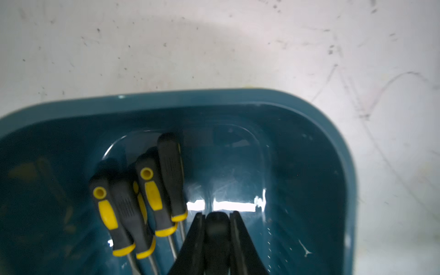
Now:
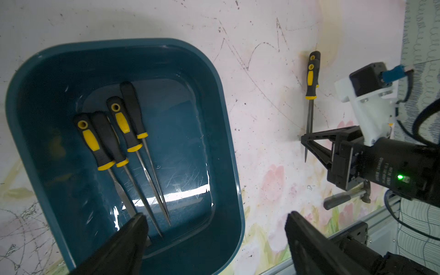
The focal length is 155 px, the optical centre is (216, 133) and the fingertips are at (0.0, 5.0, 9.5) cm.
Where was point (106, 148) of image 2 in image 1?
[127, 227]
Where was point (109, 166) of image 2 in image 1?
[129, 251]
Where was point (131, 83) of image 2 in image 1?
[176, 135]
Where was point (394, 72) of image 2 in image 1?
out of view
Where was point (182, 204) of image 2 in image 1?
out of view
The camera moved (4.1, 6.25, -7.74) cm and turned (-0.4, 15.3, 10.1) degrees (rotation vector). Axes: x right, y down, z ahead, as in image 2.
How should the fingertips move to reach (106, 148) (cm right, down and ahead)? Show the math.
Same point in image 1: (127, 227)
Lens distortion: small
Without the rotation = (127, 227) rotated by (0.4, -15.3, -10.1) degrees = (85, 266)
Disparity in y = 266 - 148 = 118 px
Pixels from centre = 266 - 133 = 133 px
Depth = (focal length * move down - pixels from centre * move ahead) / disparity = (155 * 6.25 - 133 * (-7.74)) / 118 = (968.75 - (-1029.42)) / 118 = 1998.17 / 118 = 16.9 cm
Right of the camera: about -12.1 cm
Down from the camera: about 1.5 cm
From the fingertips = (right, down, depth) - fingertips = (-12.1, 1.5, 16.9) - (0.0, 5.0, 9.5) = (-12.1, -3.5, 7.4) cm
Would the fingertips close on that exact spot? no
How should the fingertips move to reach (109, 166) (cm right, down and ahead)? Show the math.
Same point in image 1: (129, 251)
Lens distortion: small
Without the rotation = (129, 251) rotated by (0.4, -15.3, -10.1) degrees = (93, 292)
Disparity in y = 292 - 166 = 126 px
Pixels from centre = 292 - 133 = 159 px
Depth = (focal length * move down - pixels from centre * move ahead) / disparity = (155 * 6.25 - 159 * (-7.74)) / 126 = (968.75 - (-1230.66)) / 126 = 2199.41 / 126 = 17.5 cm
Right of the camera: about -12.1 cm
Down from the camera: about 3.5 cm
From the fingertips = (right, down, depth) - fingertips = (-12.1, 3.5, 17.5) - (0.0, 5.0, 9.5) = (-12.1, -1.5, 8.0) cm
Would the fingertips close on that exact spot? no
